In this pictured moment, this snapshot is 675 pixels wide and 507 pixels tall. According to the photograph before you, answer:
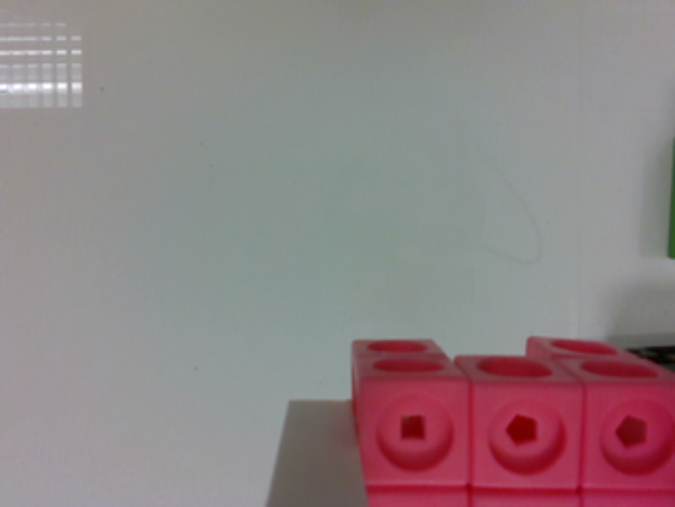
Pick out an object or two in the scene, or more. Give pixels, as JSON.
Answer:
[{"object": "pink block", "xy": [517, 421]}]

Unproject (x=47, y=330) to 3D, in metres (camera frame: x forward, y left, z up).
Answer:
(0.320, 0.143, -0.039)

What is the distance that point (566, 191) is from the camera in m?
0.32

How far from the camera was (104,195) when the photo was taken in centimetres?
31.7

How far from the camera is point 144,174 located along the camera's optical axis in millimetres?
317

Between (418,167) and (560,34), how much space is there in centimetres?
9.4

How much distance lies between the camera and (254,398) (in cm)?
32.2

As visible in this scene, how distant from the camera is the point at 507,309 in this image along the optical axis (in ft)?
1.06

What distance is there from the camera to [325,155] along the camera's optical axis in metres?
0.32

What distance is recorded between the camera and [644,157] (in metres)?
0.32

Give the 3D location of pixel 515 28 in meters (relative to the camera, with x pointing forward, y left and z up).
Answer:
(0.317, -0.086, 0.108)

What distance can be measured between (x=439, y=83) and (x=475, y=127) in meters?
0.03

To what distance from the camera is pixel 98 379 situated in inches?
12.63

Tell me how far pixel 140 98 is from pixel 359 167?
11.2 centimetres

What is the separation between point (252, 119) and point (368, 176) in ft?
0.21
